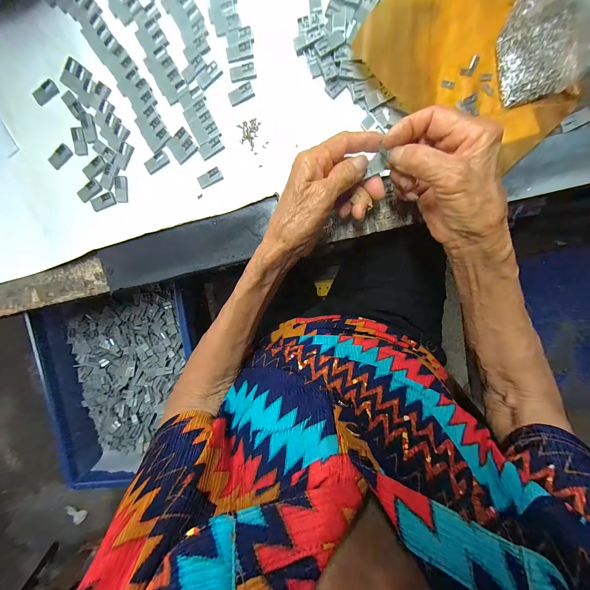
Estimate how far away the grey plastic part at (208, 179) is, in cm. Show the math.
Endpoints: (199, 183), (221, 172)
Real span: about 2.8 cm
Apparent span = sqrt((221 - 199)^2 + (183 - 172)^2) = 25 px
Focal length: about 250 px
Distance = focal length * real span / apparent span = 250 * 2.8 / 25 = 28.0 cm
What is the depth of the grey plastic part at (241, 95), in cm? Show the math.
Endpoints: (229, 99), (252, 88)
Real span: about 2.7 cm
Apparent span = sqrt((252 - 229)^2 + (99 - 88)^2) = 25 px
Distance = focal length * real span / apparent span = 250 * 2.7 / 25 = 27.0 cm
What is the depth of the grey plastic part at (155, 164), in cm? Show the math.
Endpoints: (146, 169), (167, 155)
Real span: about 2.8 cm
Apparent span = sqrt((167 - 146)^2 + (169 - 155)^2) = 25 px
Distance = focal length * real span / apparent span = 250 * 2.8 / 25 = 28.0 cm
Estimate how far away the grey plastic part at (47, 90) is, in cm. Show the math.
Endpoints: (35, 100), (55, 84)
Real span: about 2.8 cm
Apparent span = sqrt((55 - 35)^2 + (100 - 84)^2) = 26 px
Distance = focal length * real span / apparent span = 250 * 2.8 / 26 = 26.9 cm
